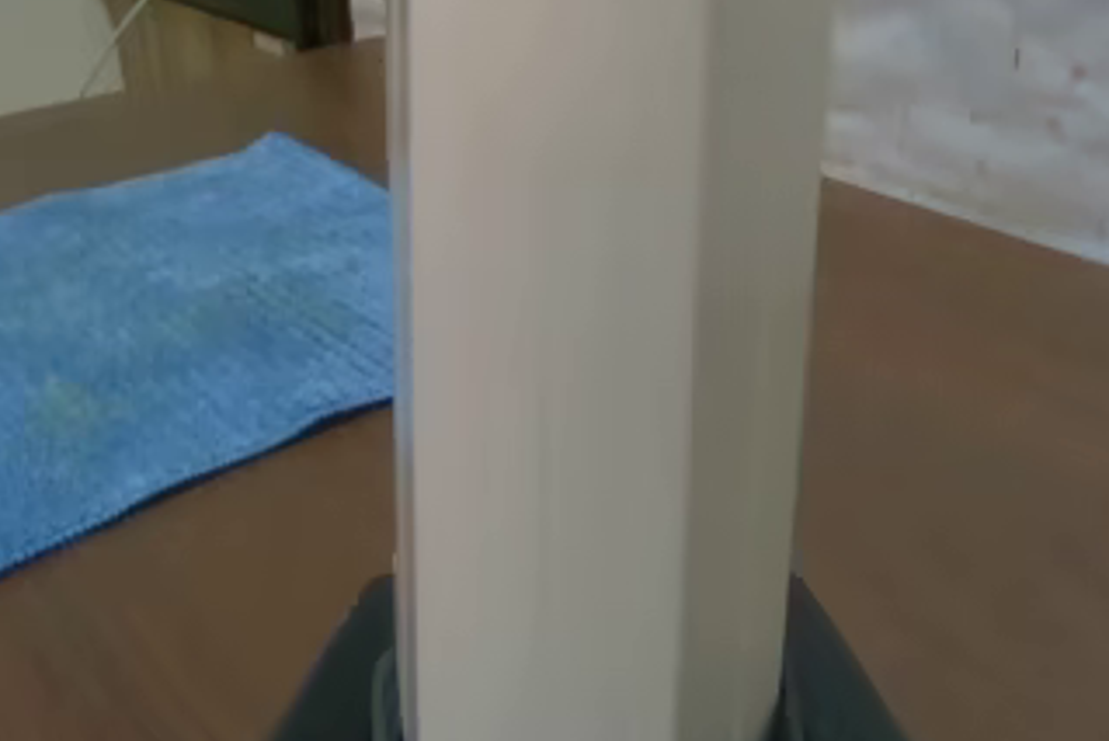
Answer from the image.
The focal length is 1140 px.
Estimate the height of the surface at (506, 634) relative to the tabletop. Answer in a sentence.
It's 0.168 m up.
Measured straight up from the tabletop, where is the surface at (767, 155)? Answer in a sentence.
Its height is 0.194 m.
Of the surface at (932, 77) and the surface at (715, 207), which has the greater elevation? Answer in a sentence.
It's the surface at (715, 207).
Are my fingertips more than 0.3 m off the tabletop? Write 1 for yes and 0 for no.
0
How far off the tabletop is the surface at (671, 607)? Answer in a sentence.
It's 0.170 m up.
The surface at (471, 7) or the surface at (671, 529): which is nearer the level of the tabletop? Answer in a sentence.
It's the surface at (671, 529).
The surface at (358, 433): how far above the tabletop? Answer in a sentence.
Its height is 0.000 m.
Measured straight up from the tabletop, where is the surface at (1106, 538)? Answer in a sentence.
Its height is 0.000 m.
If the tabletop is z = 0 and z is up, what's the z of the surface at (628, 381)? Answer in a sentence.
It's 0.184 m up.
